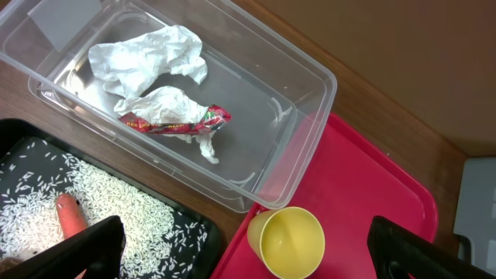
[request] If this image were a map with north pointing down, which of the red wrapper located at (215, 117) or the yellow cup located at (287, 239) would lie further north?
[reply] the yellow cup
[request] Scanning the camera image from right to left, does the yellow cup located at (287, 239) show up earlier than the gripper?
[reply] yes
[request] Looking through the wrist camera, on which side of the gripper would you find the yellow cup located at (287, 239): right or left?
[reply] right
